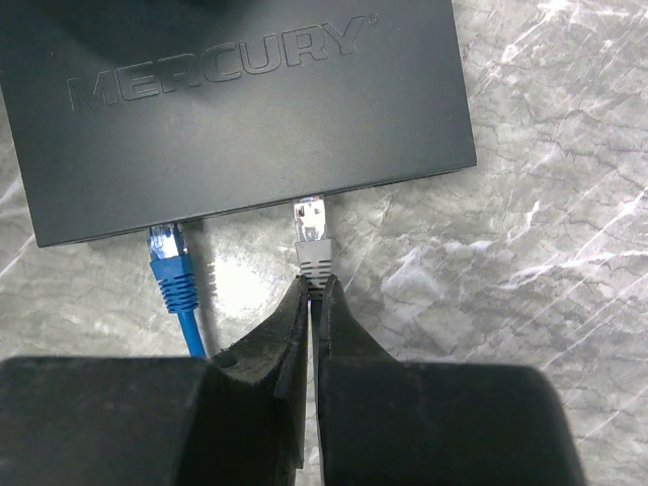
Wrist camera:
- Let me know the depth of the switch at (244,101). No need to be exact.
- 5 in.
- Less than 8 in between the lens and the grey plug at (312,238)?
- Yep.
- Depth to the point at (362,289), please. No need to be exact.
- 6 in.
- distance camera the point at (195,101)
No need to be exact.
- 5 in.
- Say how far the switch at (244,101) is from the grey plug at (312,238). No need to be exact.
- 2 in.
